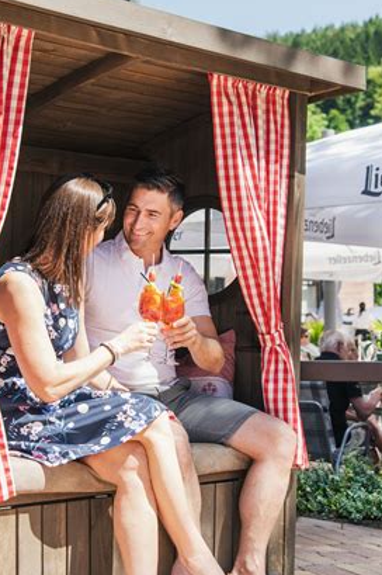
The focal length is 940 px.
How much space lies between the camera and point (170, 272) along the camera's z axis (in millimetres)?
4224

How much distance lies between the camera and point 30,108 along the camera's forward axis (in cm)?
435

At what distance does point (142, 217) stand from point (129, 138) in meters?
1.01

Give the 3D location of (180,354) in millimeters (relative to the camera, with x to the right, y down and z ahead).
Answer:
(-51, 322, 4474)

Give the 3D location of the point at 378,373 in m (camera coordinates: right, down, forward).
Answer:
(1.04, 0.48, 5.25)

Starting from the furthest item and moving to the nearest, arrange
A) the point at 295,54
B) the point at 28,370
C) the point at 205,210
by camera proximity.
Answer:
the point at 205,210 → the point at 295,54 → the point at 28,370

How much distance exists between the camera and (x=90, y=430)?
320cm

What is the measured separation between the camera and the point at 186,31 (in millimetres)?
3443

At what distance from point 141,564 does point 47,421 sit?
0.58 meters

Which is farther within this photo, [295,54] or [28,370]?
[295,54]

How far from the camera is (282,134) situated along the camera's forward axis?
4063 millimetres

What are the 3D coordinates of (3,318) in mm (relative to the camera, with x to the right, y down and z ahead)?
(-625, 103, 3101)

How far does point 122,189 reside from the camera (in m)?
5.16

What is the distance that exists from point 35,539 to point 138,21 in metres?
1.82

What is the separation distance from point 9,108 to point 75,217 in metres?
0.44

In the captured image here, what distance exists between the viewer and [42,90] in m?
4.24

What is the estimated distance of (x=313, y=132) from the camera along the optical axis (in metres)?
44.1

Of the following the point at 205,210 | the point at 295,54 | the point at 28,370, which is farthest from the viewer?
the point at 205,210

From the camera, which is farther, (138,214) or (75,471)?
(138,214)

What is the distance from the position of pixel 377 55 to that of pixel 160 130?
5772cm

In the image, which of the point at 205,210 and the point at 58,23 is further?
the point at 205,210

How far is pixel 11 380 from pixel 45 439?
0.25 meters

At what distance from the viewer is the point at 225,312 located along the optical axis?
15.1 feet
